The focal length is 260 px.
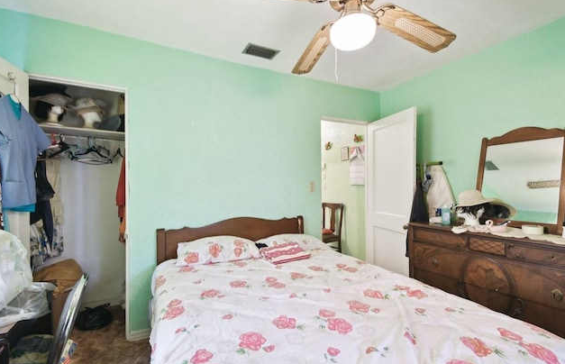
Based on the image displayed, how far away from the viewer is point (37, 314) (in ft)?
3.98

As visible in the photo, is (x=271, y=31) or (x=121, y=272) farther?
(x=121, y=272)

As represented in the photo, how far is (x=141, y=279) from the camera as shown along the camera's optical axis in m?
2.18

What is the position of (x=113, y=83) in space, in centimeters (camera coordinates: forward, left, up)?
(210, 138, 81)

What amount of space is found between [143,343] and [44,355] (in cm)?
92

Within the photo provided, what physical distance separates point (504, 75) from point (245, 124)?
7.68ft

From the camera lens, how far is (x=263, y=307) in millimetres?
1314

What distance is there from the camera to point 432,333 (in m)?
1.05

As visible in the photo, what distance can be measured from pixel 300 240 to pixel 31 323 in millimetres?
1887

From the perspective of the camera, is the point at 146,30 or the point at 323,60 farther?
the point at 323,60

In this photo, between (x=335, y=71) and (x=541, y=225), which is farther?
(x=335, y=71)

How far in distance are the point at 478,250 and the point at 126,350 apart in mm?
2841

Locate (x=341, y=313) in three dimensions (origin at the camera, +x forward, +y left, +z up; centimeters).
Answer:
(124, -29, -65)

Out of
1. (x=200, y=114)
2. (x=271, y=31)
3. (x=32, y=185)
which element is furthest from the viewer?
(x=200, y=114)

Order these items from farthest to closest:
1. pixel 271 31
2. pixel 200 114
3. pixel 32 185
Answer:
pixel 200 114 > pixel 271 31 > pixel 32 185

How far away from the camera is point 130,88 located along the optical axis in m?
2.15

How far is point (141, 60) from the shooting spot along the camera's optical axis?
2.19m

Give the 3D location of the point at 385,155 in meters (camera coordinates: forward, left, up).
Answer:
(3.03, -1.22, 0.32)

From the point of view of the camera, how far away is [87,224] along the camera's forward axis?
2703 mm

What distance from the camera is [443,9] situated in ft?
5.87

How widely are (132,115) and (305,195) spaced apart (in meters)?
1.84

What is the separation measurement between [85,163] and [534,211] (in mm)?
4104

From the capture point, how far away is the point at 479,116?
2.37m
